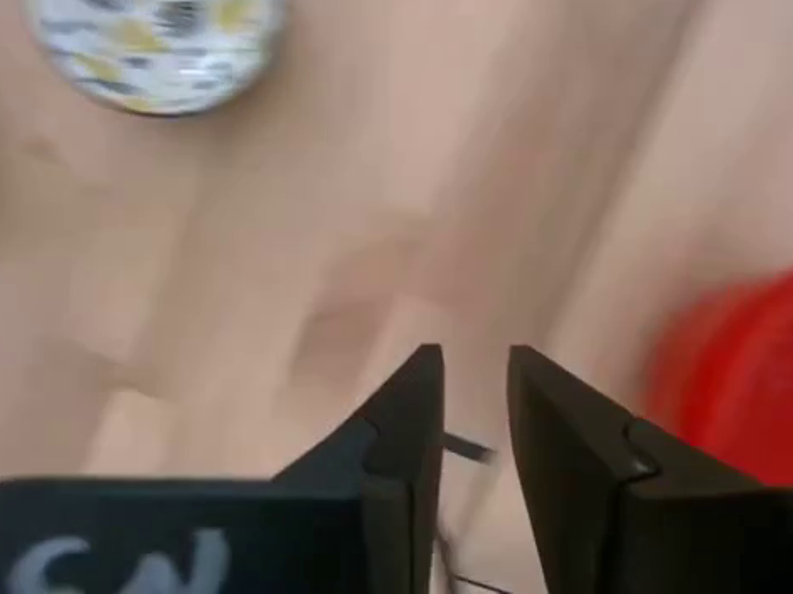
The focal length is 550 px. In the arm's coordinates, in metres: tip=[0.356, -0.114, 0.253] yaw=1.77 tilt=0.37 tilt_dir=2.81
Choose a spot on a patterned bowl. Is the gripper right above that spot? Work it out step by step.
Patterned bowl: pixel (160, 47)
Where the gripper would land: (360, 304)
Offset right in the image ≈ -0.115 m
Offset up in the image ≈ 0.148 m
Image right, in the arm's axes = (cos(yaw), sin(yaw)) = (cos(1.77), sin(1.77)) = (-0.198, 0.980)
Image up, in the arm's axes = (-sin(yaw), cos(yaw)) = (-0.980, -0.198)
Move = offset right * image right + offset up * image up = -0.115 * (-0.198, 0.980) + 0.148 * (-0.980, -0.198) = (-0.122, -0.142) m
Goal = tip + move = (0.356, -0.114) + (-0.122, -0.142) = (0.234, -0.256) m
Length of the move = sqrt((-0.122)^2 + (-0.142)^2) = 0.187 m
Lined up (within 0.02 m)? 0.187 >= 0.02, so no
